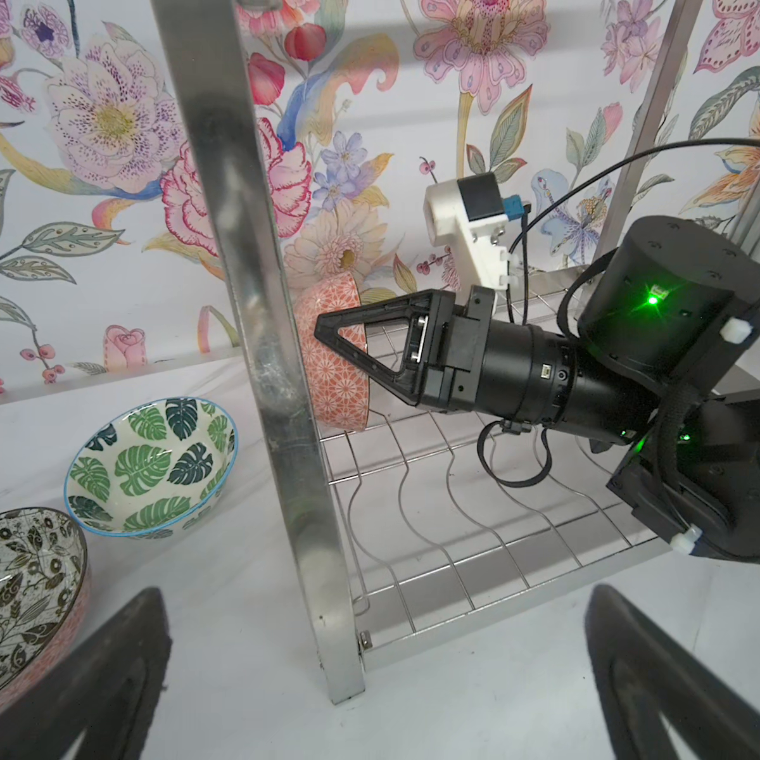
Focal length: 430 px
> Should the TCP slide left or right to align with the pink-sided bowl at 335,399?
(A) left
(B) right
(A) left
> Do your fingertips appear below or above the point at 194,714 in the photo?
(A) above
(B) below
(A) above
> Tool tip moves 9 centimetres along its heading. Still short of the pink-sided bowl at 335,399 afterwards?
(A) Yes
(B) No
(A) Yes
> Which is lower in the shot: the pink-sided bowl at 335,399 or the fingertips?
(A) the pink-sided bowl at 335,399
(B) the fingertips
(B) the fingertips
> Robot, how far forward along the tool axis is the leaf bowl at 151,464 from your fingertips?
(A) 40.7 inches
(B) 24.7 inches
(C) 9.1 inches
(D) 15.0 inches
(C) 9.1 inches
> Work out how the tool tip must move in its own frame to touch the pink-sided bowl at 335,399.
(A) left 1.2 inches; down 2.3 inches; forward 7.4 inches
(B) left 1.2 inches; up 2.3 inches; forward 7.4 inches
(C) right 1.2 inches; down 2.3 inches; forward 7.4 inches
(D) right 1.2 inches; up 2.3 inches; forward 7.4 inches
(A) left 1.2 inches; down 2.3 inches; forward 7.4 inches
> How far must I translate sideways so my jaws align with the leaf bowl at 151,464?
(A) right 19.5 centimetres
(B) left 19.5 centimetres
(B) left 19.5 centimetres
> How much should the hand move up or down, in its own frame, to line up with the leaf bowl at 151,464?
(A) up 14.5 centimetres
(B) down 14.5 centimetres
(B) down 14.5 centimetres
